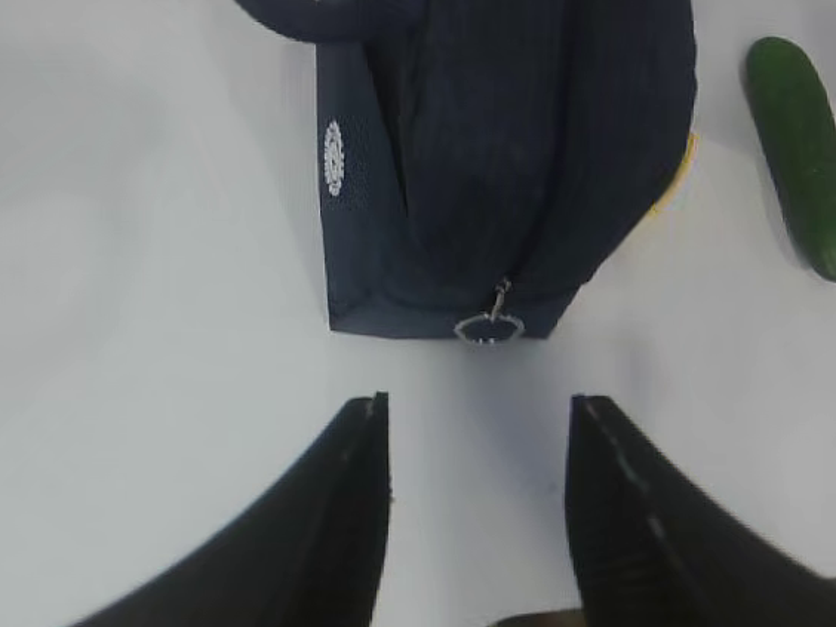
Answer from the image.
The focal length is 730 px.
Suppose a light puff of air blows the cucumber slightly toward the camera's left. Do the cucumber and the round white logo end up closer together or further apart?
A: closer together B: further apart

A

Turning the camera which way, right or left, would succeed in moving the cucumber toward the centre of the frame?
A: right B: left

A

